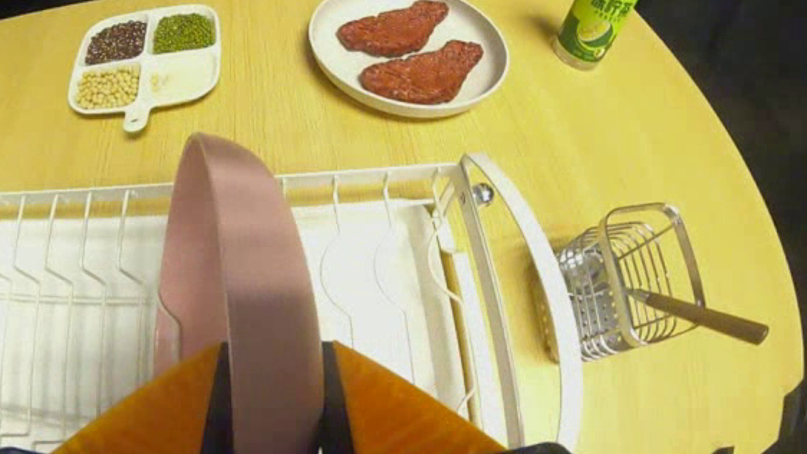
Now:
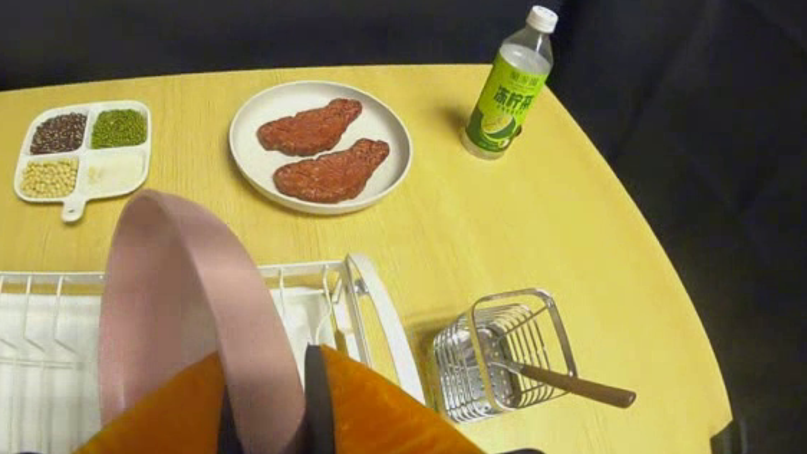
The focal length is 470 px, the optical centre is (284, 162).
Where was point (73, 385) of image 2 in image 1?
[138, 325]
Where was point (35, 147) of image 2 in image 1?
[90, 57]
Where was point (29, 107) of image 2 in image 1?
[82, 19]
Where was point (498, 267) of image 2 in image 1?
[602, 184]
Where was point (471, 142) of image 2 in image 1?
[565, 51]
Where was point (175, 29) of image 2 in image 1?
out of view
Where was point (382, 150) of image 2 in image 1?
[475, 52]
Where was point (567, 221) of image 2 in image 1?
[665, 142]
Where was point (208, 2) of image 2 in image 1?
out of view
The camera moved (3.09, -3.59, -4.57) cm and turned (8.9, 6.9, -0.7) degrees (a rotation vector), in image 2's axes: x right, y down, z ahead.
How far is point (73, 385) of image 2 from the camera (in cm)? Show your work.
Match in image 1: (138, 325)
Lens distortion: too large to triangulate
Depth by eye ≈ 30.8 cm
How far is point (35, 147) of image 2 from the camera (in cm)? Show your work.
Match in image 1: (90, 57)
Lens distortion: too large to triangulate
Depth by eye ≈ 49.0 cm
